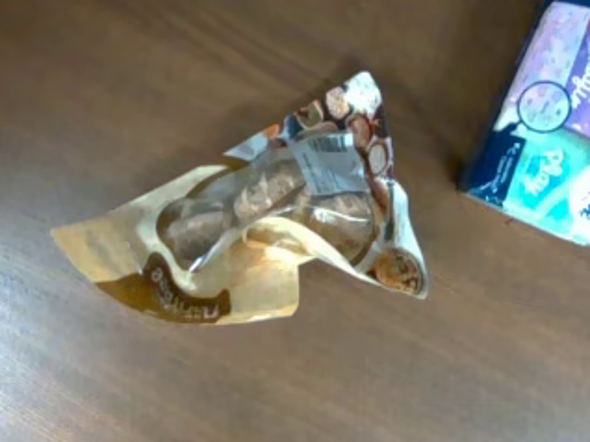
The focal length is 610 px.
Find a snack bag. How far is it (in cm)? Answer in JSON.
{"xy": [197, 253], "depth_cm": 35.2}
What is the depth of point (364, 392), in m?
0.397
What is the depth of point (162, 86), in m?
0.388
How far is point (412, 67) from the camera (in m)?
0.375
